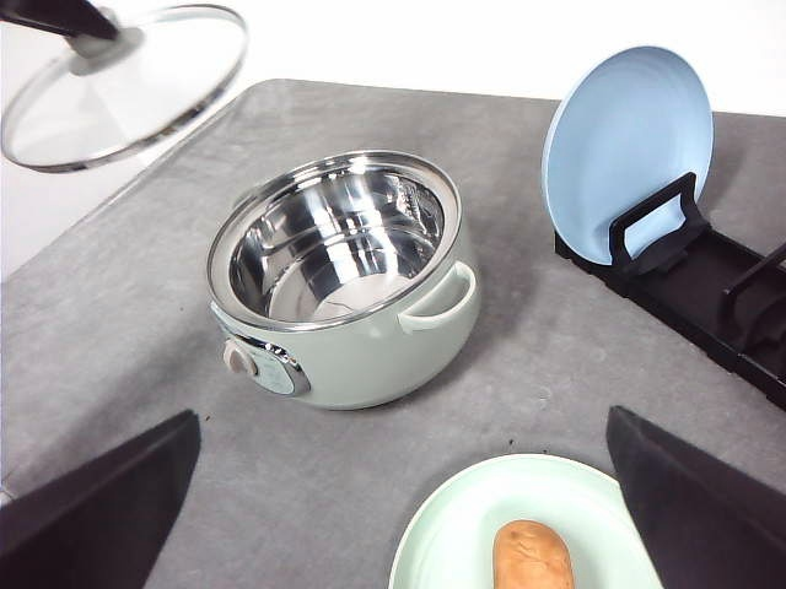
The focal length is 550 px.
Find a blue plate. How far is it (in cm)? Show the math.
Location: (631, 129)
Edges: (547, 208), (703, 89)
Apparent span = sqrt((703 - 547)^2 + (208 - 89)^2) = 196 px
True span ≈ 19.2 cm
Distance = focal length * true span / apparent span = 550 * 19.2 / 196 = 53.9 cm
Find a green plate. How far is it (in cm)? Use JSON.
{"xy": [446, 542], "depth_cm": 41.6}
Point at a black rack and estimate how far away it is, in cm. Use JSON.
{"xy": [743, 315], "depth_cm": 47.9}
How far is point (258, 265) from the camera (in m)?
0.558
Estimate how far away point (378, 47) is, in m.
0.924
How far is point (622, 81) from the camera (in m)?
0.511
